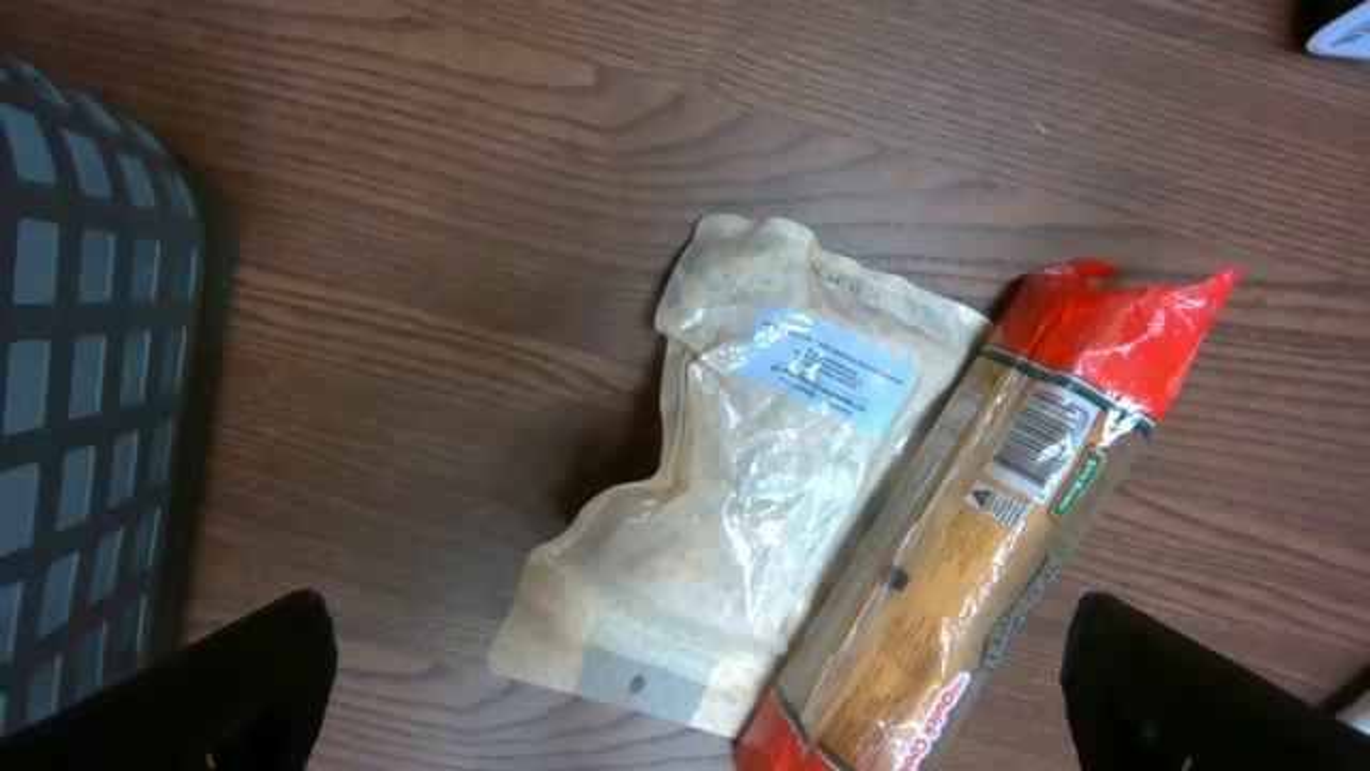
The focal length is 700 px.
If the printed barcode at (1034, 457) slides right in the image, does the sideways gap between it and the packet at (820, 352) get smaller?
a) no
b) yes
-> a
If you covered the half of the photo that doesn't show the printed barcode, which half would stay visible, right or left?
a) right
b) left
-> a
